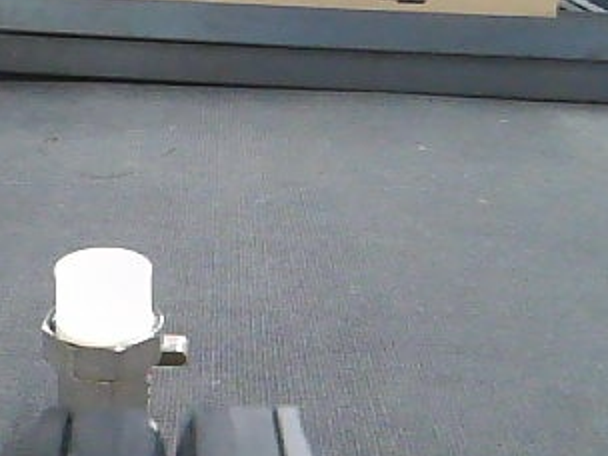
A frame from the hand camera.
Camera-to-spot at <147, 5> range?
915 millimetres

Need depth of the valve seen at <107, 333> from the camera.
329 millimetres

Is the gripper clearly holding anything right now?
Not clearly; fingertips are at the bottom edge

Identify whichever of the spot at <595, 233> and the spot at <159, 443> lies farther from the camera.
the spot at <595, 233>

The spot at <1, 13> — depth?
893 millimetres

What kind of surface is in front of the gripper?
Dark grey, finely ribbed, carpet-like surface

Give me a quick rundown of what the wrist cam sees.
A metal fitting with a white cylindrical top and a small side stub stands at the lower left, just beyond the dark gripper fingertips. The rest of the grey textured surface is mostly bare apart from a few specks. A dark raised band runs across the back, with a tan strip above it.

